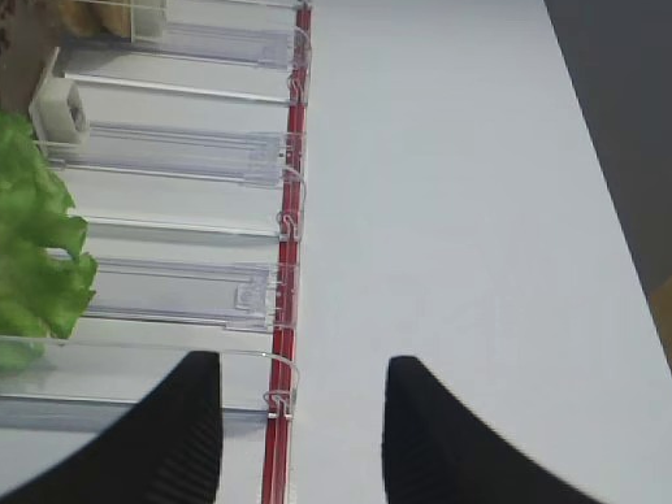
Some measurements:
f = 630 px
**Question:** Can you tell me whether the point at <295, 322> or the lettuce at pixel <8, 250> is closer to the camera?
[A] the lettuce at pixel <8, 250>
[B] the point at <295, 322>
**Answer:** [A] the lettuce at pixel <8, 250>

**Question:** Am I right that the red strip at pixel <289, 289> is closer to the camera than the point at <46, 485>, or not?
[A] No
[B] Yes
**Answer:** [A] No

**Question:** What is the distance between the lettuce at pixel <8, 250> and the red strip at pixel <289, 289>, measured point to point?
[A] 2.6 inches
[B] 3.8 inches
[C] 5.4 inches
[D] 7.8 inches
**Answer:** [C] 5.4 inches

